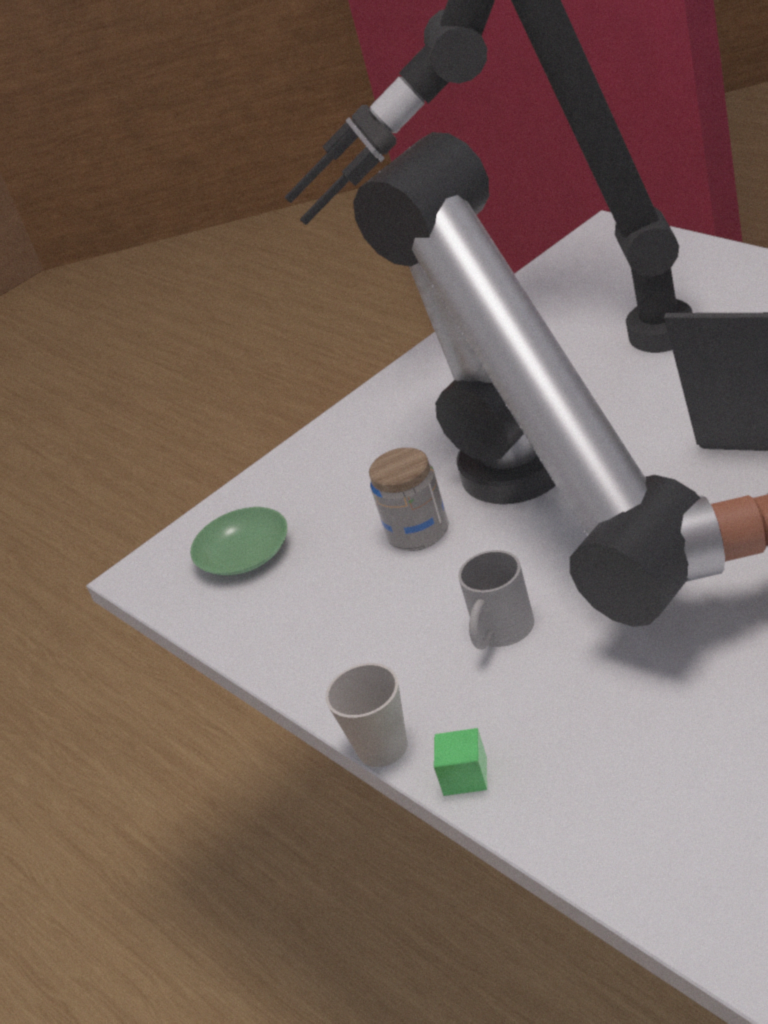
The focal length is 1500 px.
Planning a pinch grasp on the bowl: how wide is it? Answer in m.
0.12m

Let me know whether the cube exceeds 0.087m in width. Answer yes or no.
no

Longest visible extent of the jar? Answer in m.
0.12m

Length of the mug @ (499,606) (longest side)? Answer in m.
0.10m

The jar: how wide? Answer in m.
0.08m

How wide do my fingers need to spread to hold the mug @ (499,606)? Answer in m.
0.07m

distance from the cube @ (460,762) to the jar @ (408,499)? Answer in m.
0.39m

